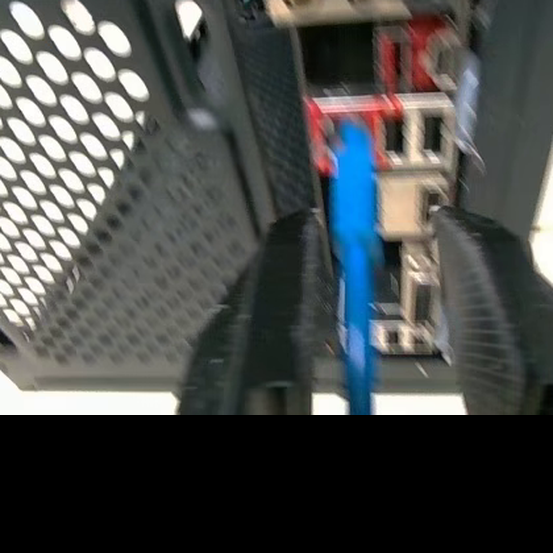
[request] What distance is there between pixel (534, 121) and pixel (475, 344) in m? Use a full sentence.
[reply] The distance separating pixel (534, 121) and pixel (475, 344) is roughly 0.068 m.
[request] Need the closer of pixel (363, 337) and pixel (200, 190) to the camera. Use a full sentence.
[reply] Of pixel (363, 337) and pixel (200, 190), nearest the camera position is pixel (363, 337).
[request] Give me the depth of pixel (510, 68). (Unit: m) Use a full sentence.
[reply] Pixel (510, 68) is at a depth of 0.108 m.
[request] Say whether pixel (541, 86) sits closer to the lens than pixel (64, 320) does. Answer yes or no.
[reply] yes
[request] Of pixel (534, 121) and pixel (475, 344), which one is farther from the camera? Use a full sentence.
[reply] Between pixel (475, 344) and pixel (534, 121), the one lying at greater depth is pixel (534, 121).
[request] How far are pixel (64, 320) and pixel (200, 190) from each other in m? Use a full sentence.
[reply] Pixel (64, 320) and pixel (200, 190) are 0.089 m apart.
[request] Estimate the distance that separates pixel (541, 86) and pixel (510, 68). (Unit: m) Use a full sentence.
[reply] The distance of pixel (541, 86) from pixel (510, 68) is about 0.009 m.
